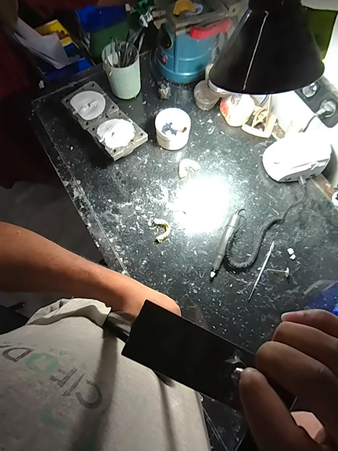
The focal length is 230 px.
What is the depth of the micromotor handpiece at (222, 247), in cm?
58.7
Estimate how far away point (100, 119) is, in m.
0.636
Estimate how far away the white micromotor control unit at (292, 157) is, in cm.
63.2
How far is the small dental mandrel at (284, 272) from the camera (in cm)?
57.5
